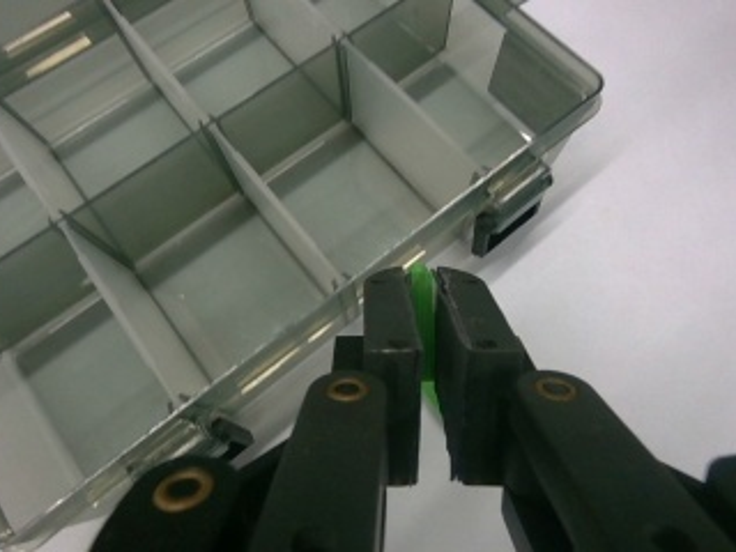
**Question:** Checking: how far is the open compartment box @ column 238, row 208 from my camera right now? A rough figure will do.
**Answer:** In this image, the depth of the open compartment box @ column 238, row 208 is roughly 18 cm.

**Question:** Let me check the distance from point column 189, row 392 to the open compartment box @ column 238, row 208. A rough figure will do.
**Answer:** The estimated distance from the open compartment box @ column 238, row 208 to point column 189, row 392 is 7 cm.

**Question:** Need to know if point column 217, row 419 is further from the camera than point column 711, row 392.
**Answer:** No

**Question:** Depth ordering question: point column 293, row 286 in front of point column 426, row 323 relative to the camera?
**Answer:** No

